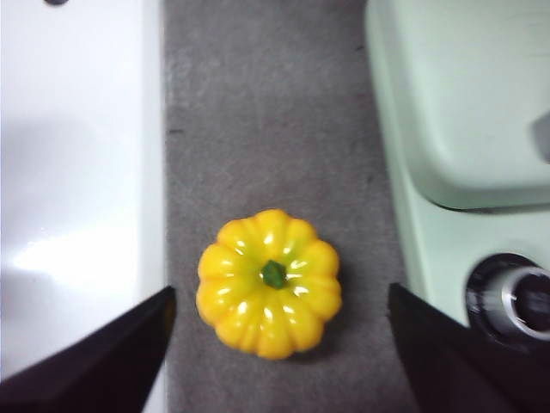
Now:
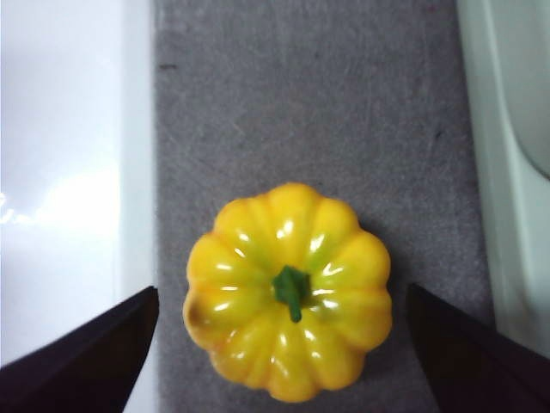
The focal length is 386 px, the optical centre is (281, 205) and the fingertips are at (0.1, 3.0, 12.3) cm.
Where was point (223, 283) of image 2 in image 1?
[227, 272]
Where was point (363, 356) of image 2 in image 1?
[322, 324]
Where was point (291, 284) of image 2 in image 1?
[274, 269]
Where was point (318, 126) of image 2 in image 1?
[286, 174]
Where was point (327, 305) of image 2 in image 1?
[298, 285]
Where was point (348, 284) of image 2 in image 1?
[311, 271]
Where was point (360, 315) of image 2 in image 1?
[320, 293]
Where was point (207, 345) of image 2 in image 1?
[214, 319]
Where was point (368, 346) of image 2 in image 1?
[326, 315]
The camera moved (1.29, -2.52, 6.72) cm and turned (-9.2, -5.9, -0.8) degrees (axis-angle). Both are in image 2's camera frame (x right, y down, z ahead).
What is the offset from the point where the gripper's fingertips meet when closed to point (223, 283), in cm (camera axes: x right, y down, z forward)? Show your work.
In image 1: (227, 272)
Lens distortion: small
Corrected for the turn = (227, 272) rotated by (9.2, 5.9, 0.8) degrees = (267, 209)
Parallax in y = 209 − 283 = -74 px
Pixels from centre = 209 − 205 = 4 px
Depth = (focal length × move down − pixels from centre × move ahead) / parallax = (386 × (-2.52) − 4 × 6.72) / (-74) = (-972.72 − 26.88) / (-74) = -999.6 / (-74) = 13.5 cm
Right of the camera = (x − centre x) × depth / focal length = (223 − 281) × 13.5 / 386 = -2.0 cm
Down from the camera = (y − centre y) × depth / focal length = (283 − 205) × 13.5 / 386 = 2.7 cm
From the fingertips = (right, down, depth) − fingertips = (-2.0, 2.7, 13.5) − (0.1, 3.0, 12.3) = (-2.1, -0.3, 1.2) cm
Between the fingers? maybe
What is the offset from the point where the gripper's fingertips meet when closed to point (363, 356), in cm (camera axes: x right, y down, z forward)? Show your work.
In image 1: (322, 324)
Lens distortion: small
Corrected for the turn = (322, 324) rotated by (9.2, 5.9, 0.8) degrees = (359, 261)
Parallax in y = 261 − 356 = -95 px
Pixels from centre = 261 − 205 = 56 px
Depth = (focal length × move down − pixels from centre × move ahead) / parallax = (386 × (-2.52) − 56 × 6.72) / (-95) = (-972.72 − 376.32) / (-95) = -1349.04 / (-95) = 14.2 cm
Right of the camera = (x − centre x) × depth / focal length = (363 − 281) × 14.2 / 386 = 3.0 cm
Down from the camera = (y − centre y) × depth / focal length = (356 − 205) × 14.2 / 386 = 5.6 cm
From the fingertips = (right, down, depth) − fingertips = (3.0, 5.6, 14.2) − (0.1, 3.0, 12.3) = (2.9, 2.6, 1.9) cm
Between the fingers? no
